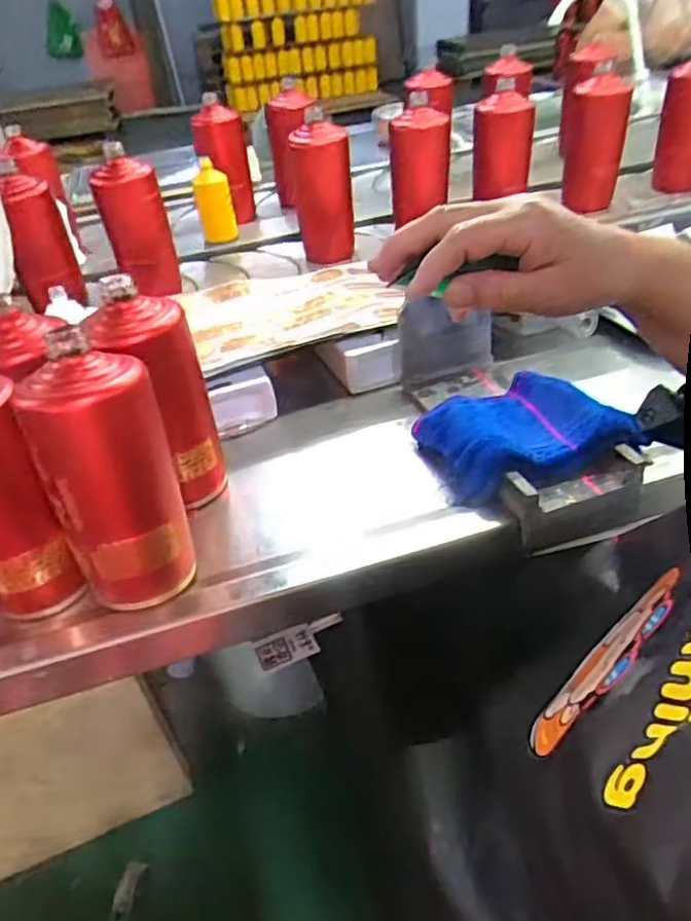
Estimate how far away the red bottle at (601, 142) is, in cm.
99.8
